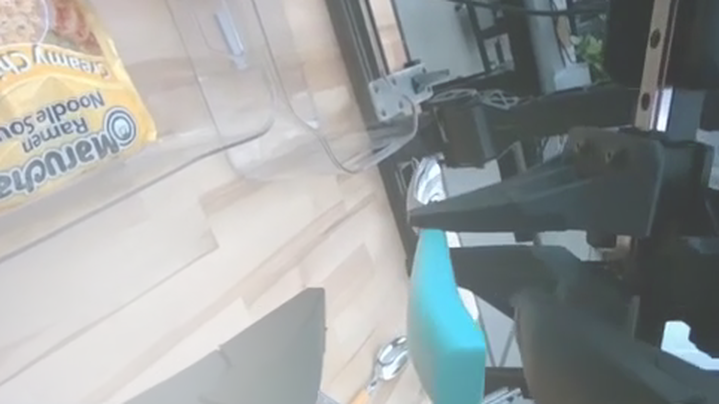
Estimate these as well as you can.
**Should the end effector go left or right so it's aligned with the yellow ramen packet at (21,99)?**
left

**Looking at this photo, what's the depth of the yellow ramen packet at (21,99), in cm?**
22.4

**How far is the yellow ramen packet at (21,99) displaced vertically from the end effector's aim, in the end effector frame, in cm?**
up by 3.3

